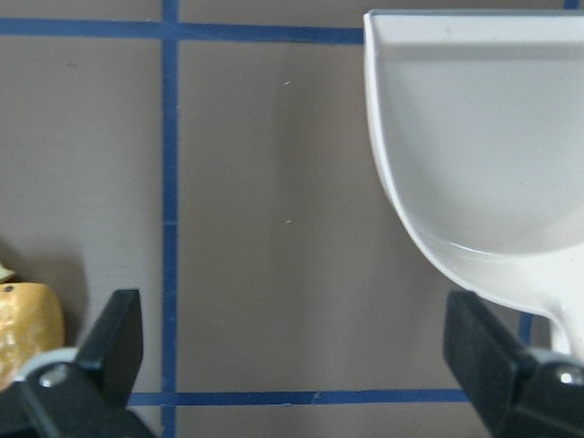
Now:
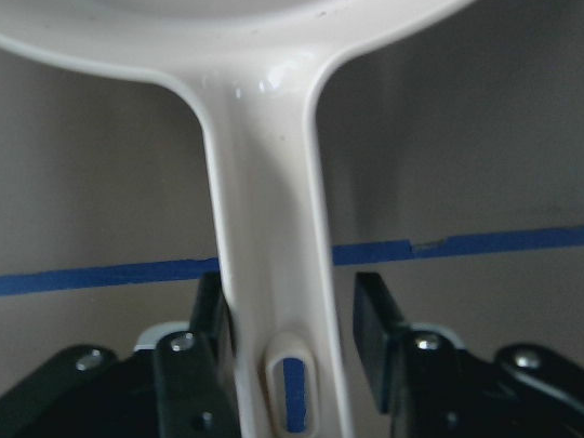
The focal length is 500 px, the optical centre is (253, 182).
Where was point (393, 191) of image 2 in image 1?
out of view
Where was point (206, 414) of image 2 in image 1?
on the gripper
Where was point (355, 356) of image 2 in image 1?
out of view
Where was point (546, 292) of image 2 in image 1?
out of view
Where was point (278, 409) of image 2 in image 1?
out of view
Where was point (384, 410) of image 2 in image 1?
on the gripper
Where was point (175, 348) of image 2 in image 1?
on the gripper
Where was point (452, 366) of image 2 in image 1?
on the gripper
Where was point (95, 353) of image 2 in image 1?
on the gripper
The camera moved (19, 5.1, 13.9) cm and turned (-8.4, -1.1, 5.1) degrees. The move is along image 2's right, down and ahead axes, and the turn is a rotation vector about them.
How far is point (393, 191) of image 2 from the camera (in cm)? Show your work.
Match in image 1: out of view, so can't triangulate
Depth ≈ 20.7 cm
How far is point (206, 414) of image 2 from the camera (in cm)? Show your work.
Match in image 1: it moves with the camera, so can't triangulate
Depth ≈ 8.5 cm
